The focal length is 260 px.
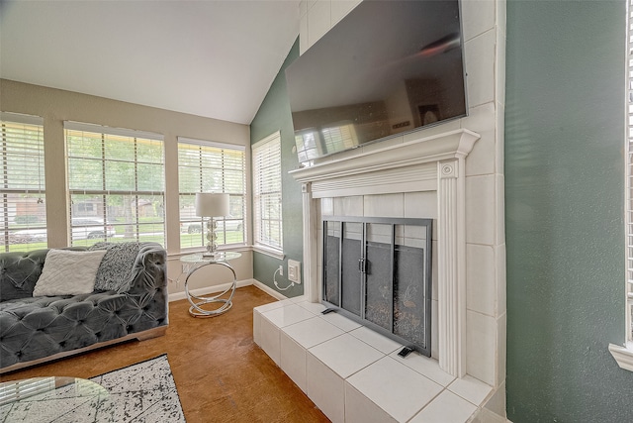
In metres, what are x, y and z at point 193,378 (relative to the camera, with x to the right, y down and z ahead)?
(-0.82, 1.11, 1.73)

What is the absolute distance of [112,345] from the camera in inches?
84.8

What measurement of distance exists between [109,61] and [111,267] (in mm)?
1943

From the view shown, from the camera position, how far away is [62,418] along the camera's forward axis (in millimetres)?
1074

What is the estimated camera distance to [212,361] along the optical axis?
76.0 inches

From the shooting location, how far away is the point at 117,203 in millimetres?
2920

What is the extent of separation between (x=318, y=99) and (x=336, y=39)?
1.28ft

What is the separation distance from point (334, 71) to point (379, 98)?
0.43 m

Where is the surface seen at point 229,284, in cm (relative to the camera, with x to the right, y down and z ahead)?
(-118, 100, 354)

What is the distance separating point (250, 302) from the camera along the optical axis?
10.0ft

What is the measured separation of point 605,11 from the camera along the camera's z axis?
992mm

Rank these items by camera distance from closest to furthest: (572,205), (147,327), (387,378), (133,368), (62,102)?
(572,205) < (387,378) < (133,368) < (147,327) < (62,102)

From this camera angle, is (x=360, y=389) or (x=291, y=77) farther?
(x=291, y=77)

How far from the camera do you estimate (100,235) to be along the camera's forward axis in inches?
112

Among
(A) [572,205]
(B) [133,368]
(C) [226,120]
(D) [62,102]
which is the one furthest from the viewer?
(C) [226,120]

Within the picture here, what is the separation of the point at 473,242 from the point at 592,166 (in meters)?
0.52

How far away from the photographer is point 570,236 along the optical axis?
1.07 m

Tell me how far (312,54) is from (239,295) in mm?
2765

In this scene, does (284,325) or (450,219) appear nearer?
(450,219)

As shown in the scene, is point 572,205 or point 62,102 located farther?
point 62,102

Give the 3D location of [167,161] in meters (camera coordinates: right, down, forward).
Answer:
(-1.80, -0.60, 3.15)

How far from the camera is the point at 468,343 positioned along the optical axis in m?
1.29

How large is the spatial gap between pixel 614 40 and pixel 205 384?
2.63m
